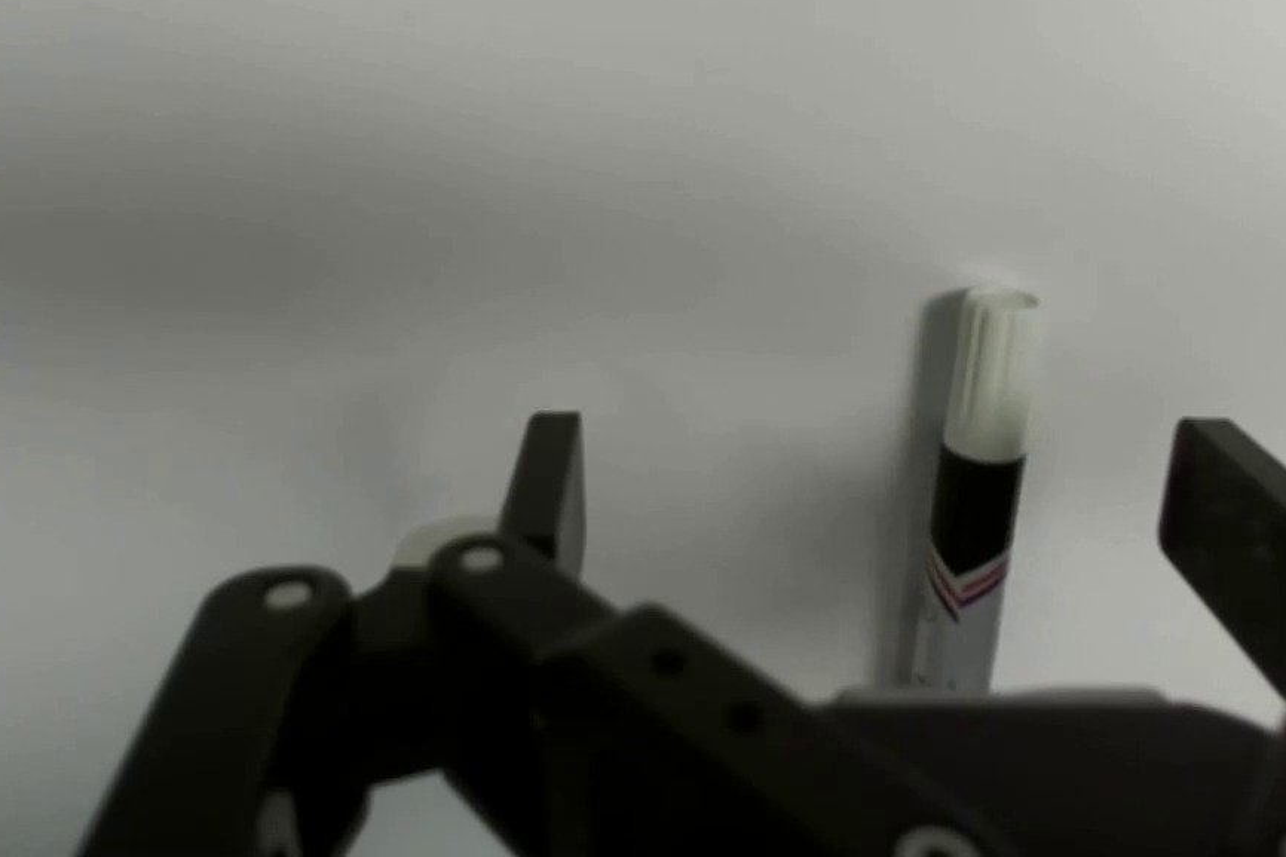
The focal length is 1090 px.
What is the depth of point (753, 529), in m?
0.214
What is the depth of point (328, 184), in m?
0.192
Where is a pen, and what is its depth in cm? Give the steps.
Pixel: (991, 386)
Endpoints: (936, 484), (1018, 496)
Apparent span = sqrt((1018 - 936)^2 + (496 - 484)^2) = 83 px
Actual span ≈ 1.5 cm
Distance from the camera = focal length * actual span / apparent span = 1090 * 1.5 / 83 = 19.7 cm
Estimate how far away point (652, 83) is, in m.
0.184
